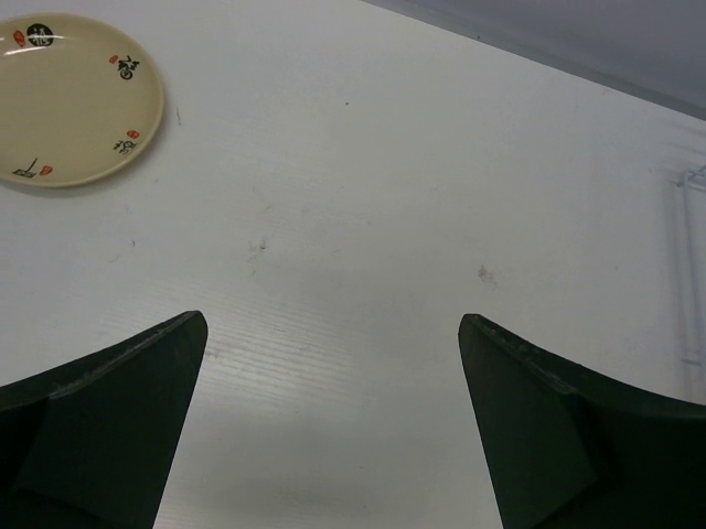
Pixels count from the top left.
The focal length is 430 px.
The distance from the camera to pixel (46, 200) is 317mm.
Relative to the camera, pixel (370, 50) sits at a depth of 418mm.
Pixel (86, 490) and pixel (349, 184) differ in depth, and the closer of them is pixel (86, 490).
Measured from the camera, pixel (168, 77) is 365mm away.
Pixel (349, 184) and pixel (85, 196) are 207mm apart.
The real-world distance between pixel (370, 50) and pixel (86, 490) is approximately 430mm.
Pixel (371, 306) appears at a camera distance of 347mm.
